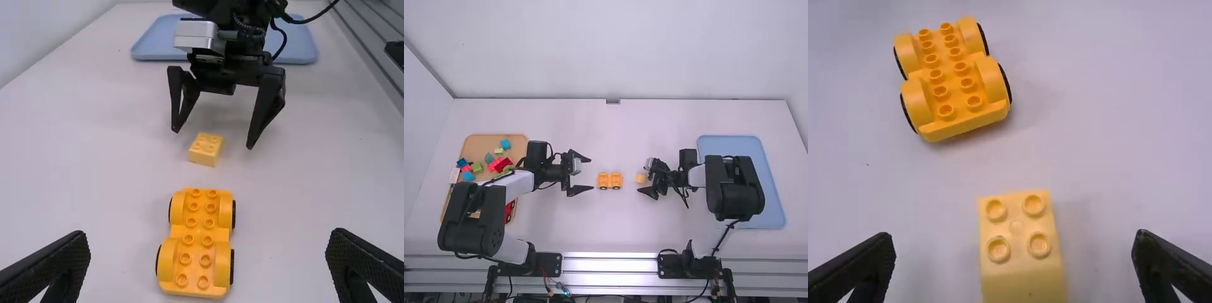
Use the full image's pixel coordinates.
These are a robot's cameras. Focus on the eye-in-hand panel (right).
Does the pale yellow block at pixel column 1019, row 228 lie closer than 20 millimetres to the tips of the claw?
Yep.

